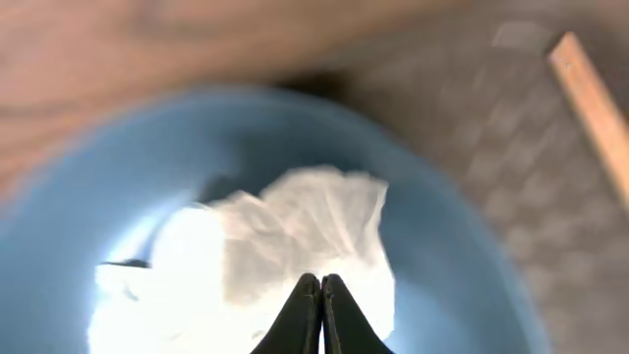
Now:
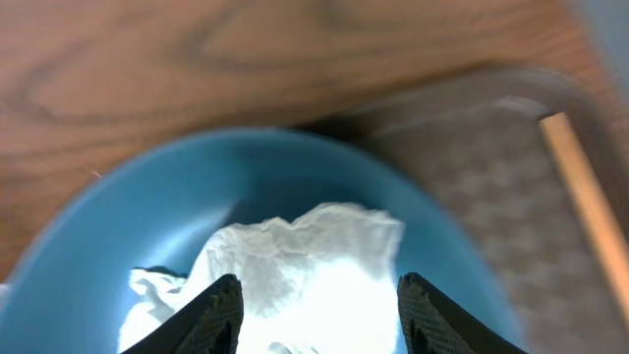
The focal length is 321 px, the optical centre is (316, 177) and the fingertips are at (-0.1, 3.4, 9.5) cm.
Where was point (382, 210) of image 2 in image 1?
[364, 172]
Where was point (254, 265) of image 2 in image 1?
[226, 249]
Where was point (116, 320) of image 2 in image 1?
[81, 319]
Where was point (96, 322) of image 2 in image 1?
[59, 323]
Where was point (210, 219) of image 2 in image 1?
[180, 199]
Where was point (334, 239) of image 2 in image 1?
[312, 211]
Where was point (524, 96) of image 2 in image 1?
[522, 23]
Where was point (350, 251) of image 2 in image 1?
[331, 222]
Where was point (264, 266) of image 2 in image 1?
[238, 249]
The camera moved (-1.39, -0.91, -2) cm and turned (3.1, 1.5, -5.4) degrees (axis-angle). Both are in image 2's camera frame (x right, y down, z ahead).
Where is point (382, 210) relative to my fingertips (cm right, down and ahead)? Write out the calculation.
Match in image 1: (364, 172)
Lens distortion: small
Corrected for the turn = (364, 172) rotated by (-3.1, -1.5, 5.4) degrees = (355, 193)
Shift in x = 355 - 382 = -27 px
Pixels from centre = 355 - 316 = 39 px
Depth = (focal length × move right - pixels from centre × move ahead) / shift = (321 × (-1.39) - 39 × (-2)) / (-27) = (-446.19 - (-78)) / (-27) = -368.19 / (-27) = 13.6 cm
Right of the camera = (x - centre x) × depth / focal length = (382 - 316) × 13.6 / 321 = 2.8 cm
Down from the camera = (y - centre y) × depth / focal length = (210 - 177) × 13.6 / 321 = 1.4 cm
Offset = (right, down, depth) - fingertips = (2.8, 1.4, 13.6) - (-0.1, 3.4, 9.5) = (2.9, -2.0, 4.1) cm
Between the fingers? no
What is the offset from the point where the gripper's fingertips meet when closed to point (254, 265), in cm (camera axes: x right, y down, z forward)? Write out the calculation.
Match in image 1: (226, 249)
Lens distortion: small
Corrected for the turn = (226, 249) rotated by (-3.1, -1.5, 5.4) degrees = (208, 259)
Shift in x = 208 - 254 = -46 px
Pixels from centre = 208 - 316 = -108 px
Depth = (focal length × move right - pixels from centre × move ahead) / shift = (321 × (-1.39) - (-108) × (-2)) / (-46) = (-446.19 - 216) / (-46) = -662.19 / (-46) = 14.4 cm
Right of the camera = (x - centre x) × depth / focal length = (254 - 316) × 14.4 / 321 = -2.8 cm
Down from the camera = (y - centre y) × depth / focal length = (265 - 177) × 14.4 / 321 = 3.9 cm
Offset = (right, down, depth) - fingertips = (-2.8, 3.9, 14.4) - (-0.1, 3.4, 9.5) = (-2.7, 0.5, 4.9) cm
Between the fingers? no
